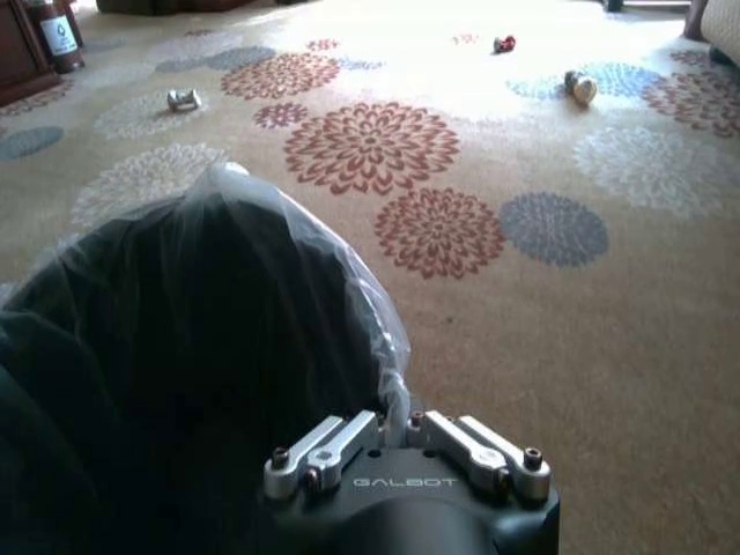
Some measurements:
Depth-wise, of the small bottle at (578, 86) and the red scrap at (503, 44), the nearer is the small bottle.
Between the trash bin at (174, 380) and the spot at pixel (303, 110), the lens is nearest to the trash bin at (174, 380).
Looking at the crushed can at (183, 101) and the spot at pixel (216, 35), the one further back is the spot at pixel (216, 35).
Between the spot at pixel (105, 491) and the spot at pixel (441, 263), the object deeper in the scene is the spot at pixel (441, 263).
